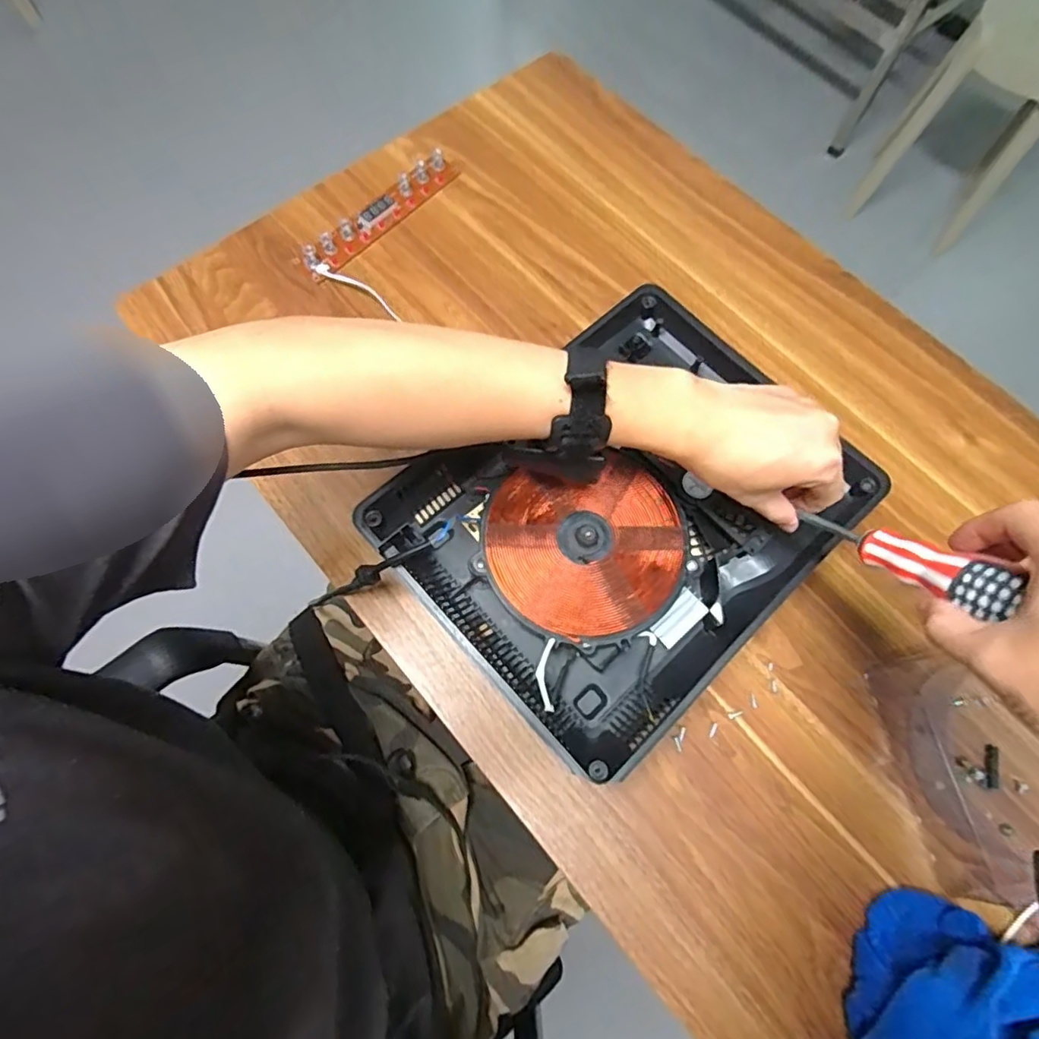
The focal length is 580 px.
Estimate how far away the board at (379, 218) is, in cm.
61.0
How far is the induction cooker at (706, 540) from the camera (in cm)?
47.6
